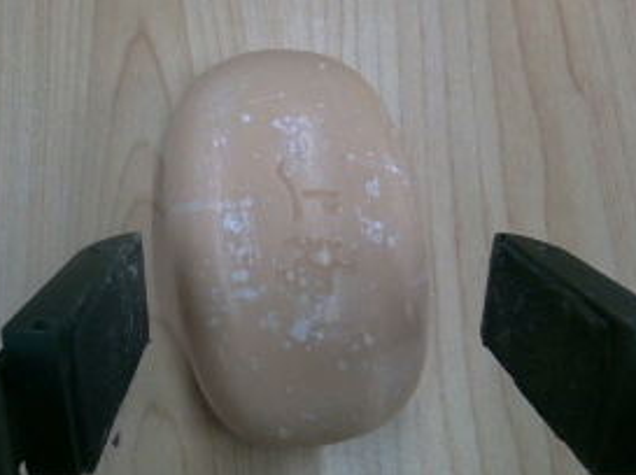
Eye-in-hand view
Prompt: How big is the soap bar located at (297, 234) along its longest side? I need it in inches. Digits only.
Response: 3

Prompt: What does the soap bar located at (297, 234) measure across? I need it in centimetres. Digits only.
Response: 5

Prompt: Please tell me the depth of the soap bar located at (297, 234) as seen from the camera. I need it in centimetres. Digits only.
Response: 10

